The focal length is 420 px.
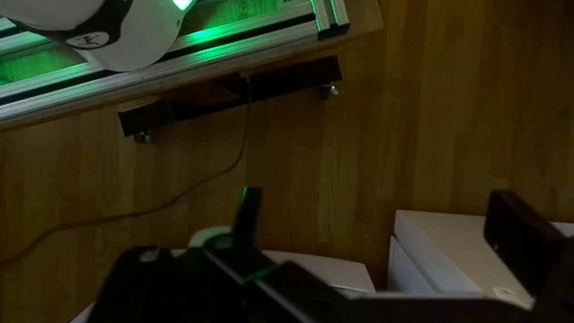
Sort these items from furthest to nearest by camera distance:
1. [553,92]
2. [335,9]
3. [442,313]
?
1. [553,92]
2. [335,9]
3. [442,313]

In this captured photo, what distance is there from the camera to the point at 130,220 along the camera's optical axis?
1284 millimetres

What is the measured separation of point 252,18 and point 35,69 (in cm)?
26.2

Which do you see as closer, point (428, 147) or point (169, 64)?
point (169, 64)

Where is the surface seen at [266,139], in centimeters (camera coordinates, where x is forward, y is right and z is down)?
(125.5, -6.1, -6.6)

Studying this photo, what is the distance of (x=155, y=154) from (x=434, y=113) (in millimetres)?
850

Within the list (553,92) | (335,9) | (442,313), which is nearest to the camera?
(442,313)

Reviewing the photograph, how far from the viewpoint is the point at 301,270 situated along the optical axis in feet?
0.317

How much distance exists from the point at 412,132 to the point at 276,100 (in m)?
0.417

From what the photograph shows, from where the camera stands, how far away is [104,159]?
1.277m

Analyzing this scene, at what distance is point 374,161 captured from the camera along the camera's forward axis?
1.246m

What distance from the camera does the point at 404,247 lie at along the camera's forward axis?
1077mm

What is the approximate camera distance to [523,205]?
13.8cm

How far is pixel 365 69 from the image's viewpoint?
48.54 inches

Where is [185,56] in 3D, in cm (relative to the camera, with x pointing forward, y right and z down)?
(49.0, -12.0, -12.3)

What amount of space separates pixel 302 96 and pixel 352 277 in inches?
21.34

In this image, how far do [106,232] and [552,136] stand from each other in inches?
54.10

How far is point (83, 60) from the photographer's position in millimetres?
492

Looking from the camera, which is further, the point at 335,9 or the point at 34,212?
the point at 34,212

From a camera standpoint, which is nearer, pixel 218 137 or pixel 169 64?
pixel 169 64

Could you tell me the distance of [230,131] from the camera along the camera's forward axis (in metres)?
1.257

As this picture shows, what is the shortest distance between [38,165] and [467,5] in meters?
1.378

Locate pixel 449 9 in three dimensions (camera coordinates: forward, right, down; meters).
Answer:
(1.216, 0.479, -0.450)
